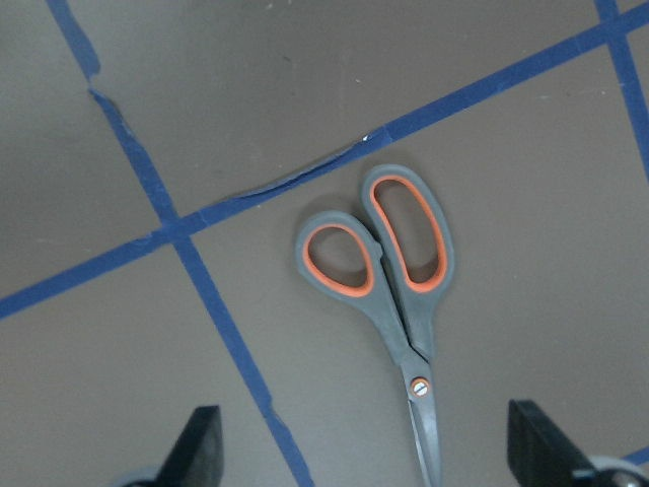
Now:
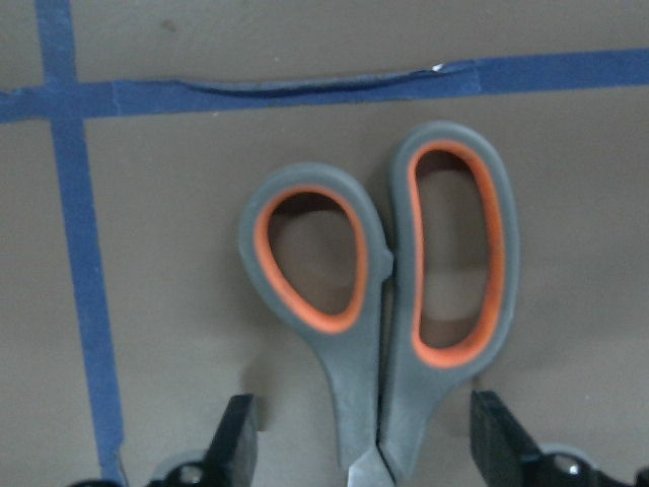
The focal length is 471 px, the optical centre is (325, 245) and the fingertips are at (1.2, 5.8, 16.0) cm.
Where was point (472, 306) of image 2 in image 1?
[432, 253]
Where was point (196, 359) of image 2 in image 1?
[295, 338]
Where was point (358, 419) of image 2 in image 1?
[395, 335]
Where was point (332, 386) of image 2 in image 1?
[374, 324]
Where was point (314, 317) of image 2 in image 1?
[351, 291]
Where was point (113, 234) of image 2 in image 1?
[226, 290]
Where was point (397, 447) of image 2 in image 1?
[421, 343]
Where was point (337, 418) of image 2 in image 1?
[383, 340]
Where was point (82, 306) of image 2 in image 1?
[224, 334]
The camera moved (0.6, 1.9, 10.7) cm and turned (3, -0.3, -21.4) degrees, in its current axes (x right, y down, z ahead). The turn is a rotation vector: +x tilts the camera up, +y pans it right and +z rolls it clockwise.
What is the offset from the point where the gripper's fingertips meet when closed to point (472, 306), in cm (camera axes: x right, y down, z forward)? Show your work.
Same point in image 1: (432, 253)
Lens distortion: small
Without the rotation = (432, 253) rotated by (-3, 0.3, 21.4) degrees = (420, 316)
Parallax in x = 420 - 472 = -52 px
Pixels from centre = 420 - 325 = 95 px
Depth = (focal length * move right - pixels from centre * move ahead) / parallax = (471 * 0.6 - 95 * 10.7) / (-52) = (282.6 - 1016.5) / (-52) = -733.9 / (-52) = 14.1 cm
Right of the camera = (x - centre x) * depth / focal length = (472 - 325) * 14.1 / 471 = 4.4 cm
Down from the camera = (y - centre y) * depth / focal length = (306 - 245) * 14.1 / 471 = 1.8 cm
From the fingertips = (right, down, depth) - fingertips = (4.4, 1.8, 14.1) - (1.2, 5.8, 16.0) = (3.2, -4.0, -1.9) cm
Would closing now pinch that exact spot? no
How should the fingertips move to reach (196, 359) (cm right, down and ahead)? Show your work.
Same point in image 1: (295, 338)
Lens distortion: small
Without the rotation = (295, 338) rotated by (-3, 0.3, 21.4) degrees = (260, 346)
Parallax in x = 260 - 196 = 64 px
Pixels from centre = 260 - 325 = -65 px
Depth = (focal length * move right - pixels from centre * move ahead) / parallax = (471 * 0.6 - (-65) * 10.7) / 64 = (282.6 - (-695.5)) / 64 = 978.1 / 64 = 15.3 cm
Right of the camera = (x - centre x) * depth / focal length = (196 - 325) * 15.3 / 471 = -4.2 cm
Down from the camera = (y - centre y) * depth / focal length = (359 - 245) * 15.3 / 471 = 3.7 cm
From the fingertips = (right, down, depth) - fingertips = (-4.2, 3.7, 15.3) - (1.2, 5.8, 16.0) = (-5.4, -2.1, -0.7) cm
Would closing now pinch that exact spot? no
